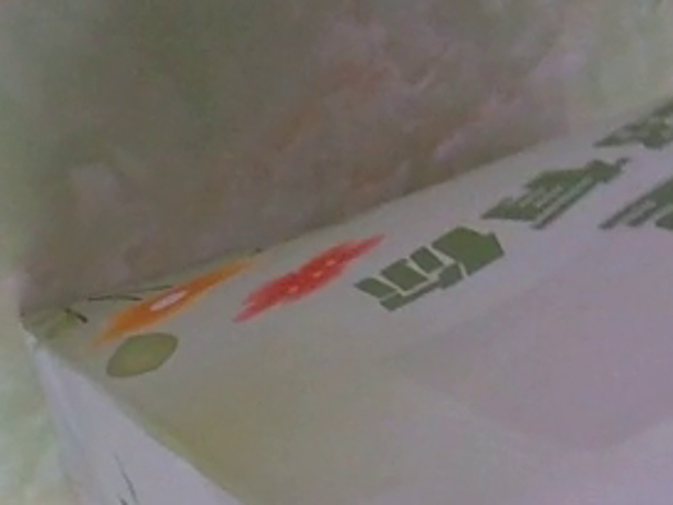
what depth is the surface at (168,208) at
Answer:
about 31.0 cm
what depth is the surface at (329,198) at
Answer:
about 33.3 cm
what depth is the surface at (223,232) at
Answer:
about 31.8 cm
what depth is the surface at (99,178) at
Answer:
about 30.1 cm
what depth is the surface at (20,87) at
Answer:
about 29.1 cm
